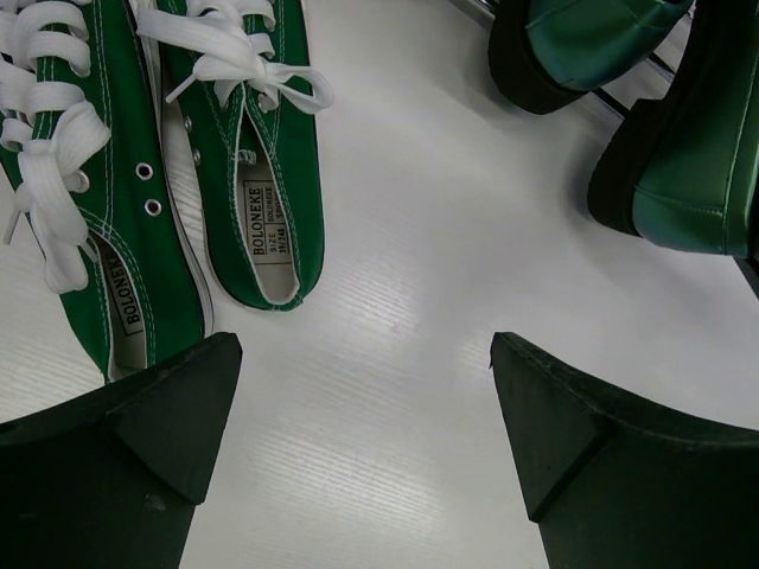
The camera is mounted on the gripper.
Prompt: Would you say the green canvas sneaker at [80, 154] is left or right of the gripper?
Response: left

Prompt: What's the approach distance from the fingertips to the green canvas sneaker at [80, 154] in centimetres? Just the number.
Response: 6.9

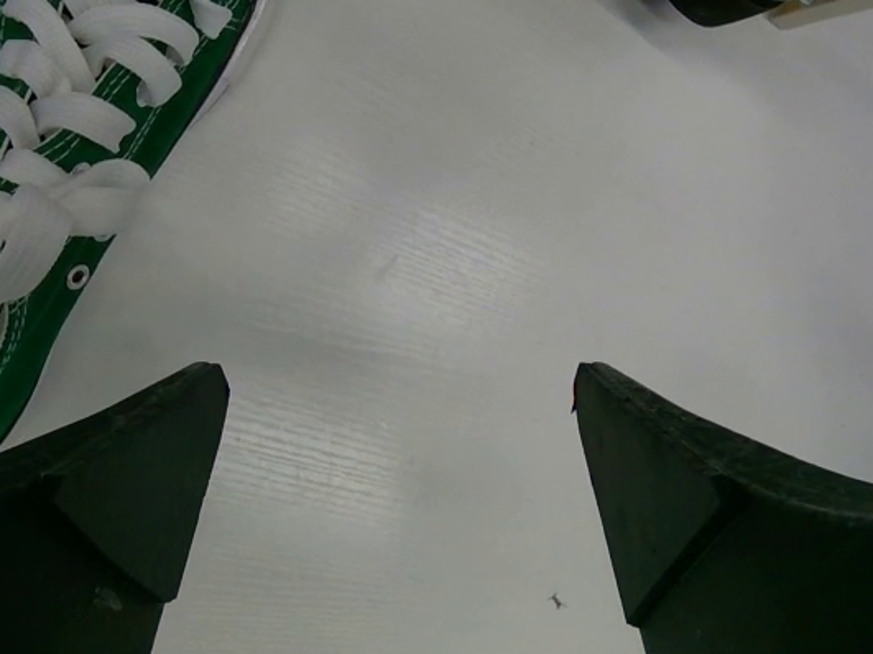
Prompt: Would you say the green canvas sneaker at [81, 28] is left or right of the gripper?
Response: left

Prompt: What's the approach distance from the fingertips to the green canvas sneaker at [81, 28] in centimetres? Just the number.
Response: 9.1

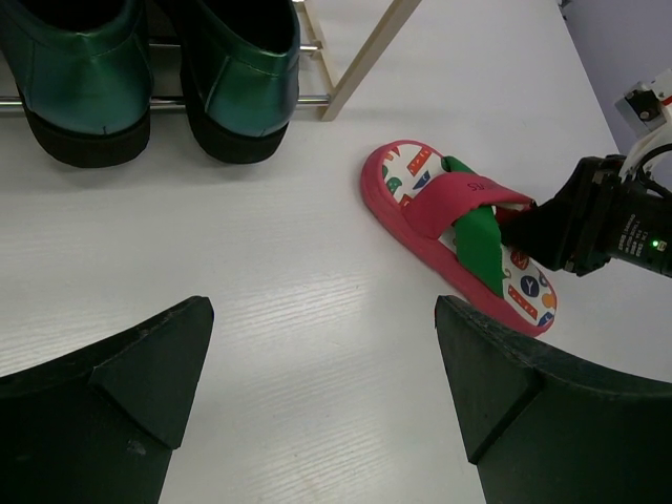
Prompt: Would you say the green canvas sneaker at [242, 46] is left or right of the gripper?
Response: left

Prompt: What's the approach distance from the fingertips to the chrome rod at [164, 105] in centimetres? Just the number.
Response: 21.6

